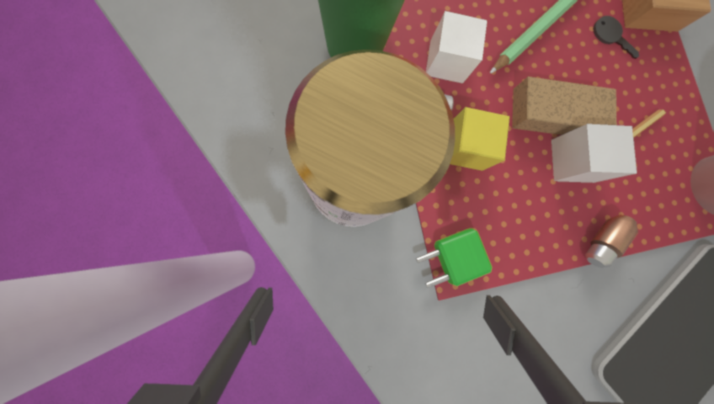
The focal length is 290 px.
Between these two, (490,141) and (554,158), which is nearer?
(490,141)

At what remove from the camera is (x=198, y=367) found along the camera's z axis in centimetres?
75.4

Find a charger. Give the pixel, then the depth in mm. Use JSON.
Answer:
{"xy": [459, 258], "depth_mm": 211}

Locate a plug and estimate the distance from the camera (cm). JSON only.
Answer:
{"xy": [612, 241], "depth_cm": 21.8}

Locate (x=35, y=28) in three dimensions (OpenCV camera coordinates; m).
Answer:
(-0.907, -0.491, 0.828)

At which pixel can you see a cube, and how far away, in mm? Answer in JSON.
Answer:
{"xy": [479, 139], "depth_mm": 204}

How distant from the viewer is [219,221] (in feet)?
2.631

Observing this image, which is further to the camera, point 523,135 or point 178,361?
point 178,361

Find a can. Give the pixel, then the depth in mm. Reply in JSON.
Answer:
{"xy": [369, 135], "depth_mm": 108}

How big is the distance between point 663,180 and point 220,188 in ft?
2.799

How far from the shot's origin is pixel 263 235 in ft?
0.721

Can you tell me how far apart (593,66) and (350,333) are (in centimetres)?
30.5

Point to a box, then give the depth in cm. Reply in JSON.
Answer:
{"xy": [561, 106], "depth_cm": 22.6}

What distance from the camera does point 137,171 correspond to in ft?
2.630

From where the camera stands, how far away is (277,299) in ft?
2.589

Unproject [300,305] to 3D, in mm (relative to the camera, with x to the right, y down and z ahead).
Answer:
(-154, 279, 792)

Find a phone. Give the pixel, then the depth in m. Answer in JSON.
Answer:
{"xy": [667, 342], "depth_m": 0.225}

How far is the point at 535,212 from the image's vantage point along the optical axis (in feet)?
0.773

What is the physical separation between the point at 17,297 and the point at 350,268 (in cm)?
24.4

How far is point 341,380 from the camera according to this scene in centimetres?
77.7

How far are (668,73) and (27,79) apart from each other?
1.325 metres

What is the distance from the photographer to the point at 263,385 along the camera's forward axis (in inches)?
29.94

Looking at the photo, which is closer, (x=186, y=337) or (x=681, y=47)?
(x=681, y=47)
